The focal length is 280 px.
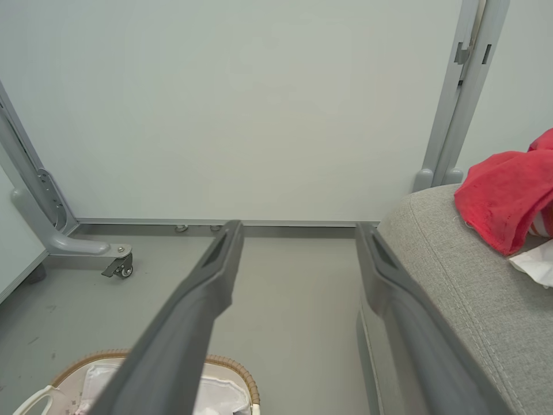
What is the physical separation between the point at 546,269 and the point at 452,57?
18.85 inches

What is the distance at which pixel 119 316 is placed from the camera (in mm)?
646

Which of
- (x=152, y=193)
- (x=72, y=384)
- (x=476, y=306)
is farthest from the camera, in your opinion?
(x=152, y=193)

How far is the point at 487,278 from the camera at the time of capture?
254 millimetres

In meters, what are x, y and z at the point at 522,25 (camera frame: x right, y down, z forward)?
(0.454, -0.337, 0.475)

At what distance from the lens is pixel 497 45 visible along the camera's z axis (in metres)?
0.50

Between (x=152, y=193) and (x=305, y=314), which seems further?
(x=152, y=193)

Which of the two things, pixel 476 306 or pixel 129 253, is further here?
pixel 129 253

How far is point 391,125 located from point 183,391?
2.120 ft

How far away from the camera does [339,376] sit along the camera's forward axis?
504mm

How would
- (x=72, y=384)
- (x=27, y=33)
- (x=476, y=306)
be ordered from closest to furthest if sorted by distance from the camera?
(x=476, y=306) → (x=72, y=384) → (x=27, y=33)

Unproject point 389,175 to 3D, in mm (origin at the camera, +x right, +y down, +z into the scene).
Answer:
(273, -77, 670)

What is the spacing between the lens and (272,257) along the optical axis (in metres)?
0.77

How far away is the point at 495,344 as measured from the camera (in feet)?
0.70

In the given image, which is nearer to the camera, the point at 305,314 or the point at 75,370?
the point at 75,370

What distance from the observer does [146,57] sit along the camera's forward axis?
57.0 centimetres

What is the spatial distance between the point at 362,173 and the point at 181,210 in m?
0.49

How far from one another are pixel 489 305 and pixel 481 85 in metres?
0.51

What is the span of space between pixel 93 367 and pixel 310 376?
1.155 ft

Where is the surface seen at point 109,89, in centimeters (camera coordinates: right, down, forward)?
(-36.2, -25.6, 61.2)

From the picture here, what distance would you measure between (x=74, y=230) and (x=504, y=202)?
1.00 meters

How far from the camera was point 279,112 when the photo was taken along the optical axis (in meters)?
0.61

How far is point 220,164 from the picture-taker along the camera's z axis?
695mm
